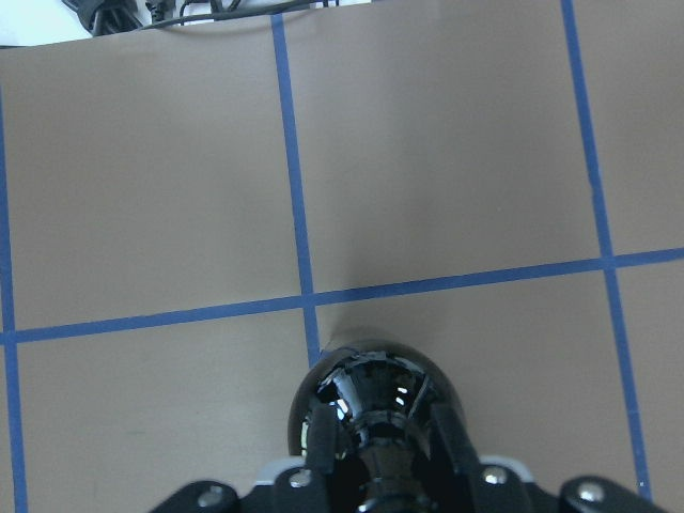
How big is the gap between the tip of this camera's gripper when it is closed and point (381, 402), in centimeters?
1.8

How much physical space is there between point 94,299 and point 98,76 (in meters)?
0.18

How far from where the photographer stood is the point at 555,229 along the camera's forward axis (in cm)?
39.8

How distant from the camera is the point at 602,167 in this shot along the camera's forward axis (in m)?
0.40

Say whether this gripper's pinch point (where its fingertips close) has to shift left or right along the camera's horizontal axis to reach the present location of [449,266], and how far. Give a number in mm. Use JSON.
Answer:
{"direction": "right", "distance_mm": 70}

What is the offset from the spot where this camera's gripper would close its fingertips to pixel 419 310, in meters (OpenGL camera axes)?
(0.046, 0.015, -0.233)

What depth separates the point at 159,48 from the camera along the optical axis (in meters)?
0.41

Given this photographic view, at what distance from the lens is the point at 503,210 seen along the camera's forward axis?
399 mm

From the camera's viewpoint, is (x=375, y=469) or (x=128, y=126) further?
(x=128, y=126)

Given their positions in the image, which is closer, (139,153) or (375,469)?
(375,469)

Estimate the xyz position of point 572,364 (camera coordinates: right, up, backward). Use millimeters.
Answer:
(178, -86, -390)

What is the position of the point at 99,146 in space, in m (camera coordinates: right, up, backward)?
(-0.202, 0.089, -0.405)

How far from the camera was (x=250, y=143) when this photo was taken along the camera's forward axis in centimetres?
40.4

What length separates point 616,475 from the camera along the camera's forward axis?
0.38 m

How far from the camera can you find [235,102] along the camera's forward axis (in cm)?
40.7

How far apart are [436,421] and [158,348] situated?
0.30 m

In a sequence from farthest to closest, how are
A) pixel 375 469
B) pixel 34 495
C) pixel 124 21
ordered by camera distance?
pixel 124 21, pixel 34 495, pixel 375 469

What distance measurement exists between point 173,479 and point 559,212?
1.218 feet

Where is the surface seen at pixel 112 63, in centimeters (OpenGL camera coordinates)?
(-19.4, 16.0, -41.0)

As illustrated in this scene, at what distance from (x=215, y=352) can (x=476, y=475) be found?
0.31 metres

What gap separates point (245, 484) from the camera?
383 mm

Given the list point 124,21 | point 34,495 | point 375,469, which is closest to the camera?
point 375,469

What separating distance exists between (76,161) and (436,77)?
30.4 centimetres

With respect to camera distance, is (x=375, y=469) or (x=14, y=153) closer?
(x=375, y=469)

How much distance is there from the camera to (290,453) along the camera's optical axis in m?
0.20

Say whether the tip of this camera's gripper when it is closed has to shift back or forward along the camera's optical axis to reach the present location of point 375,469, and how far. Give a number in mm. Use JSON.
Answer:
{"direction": "back", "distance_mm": 24}

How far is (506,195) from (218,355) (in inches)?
10.38
